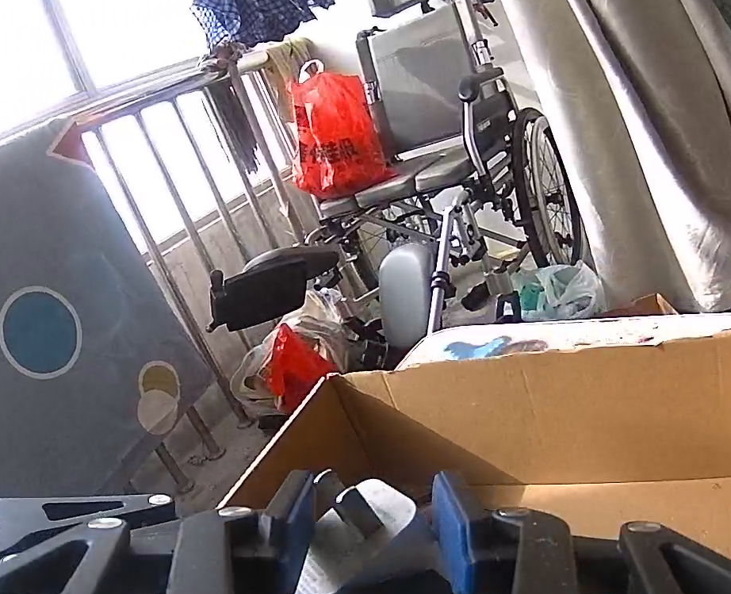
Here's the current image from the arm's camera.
> Camera distance of the spot at pixel (x=506, y=430)?
40.5cm.
> What's the camera depth reading for the cardboard box at pixel (x=553, y=410)?
37.9cm.
> How far into the scene is the spot at pixel (x=535, y=175), counting from the camera?
148.9cm.
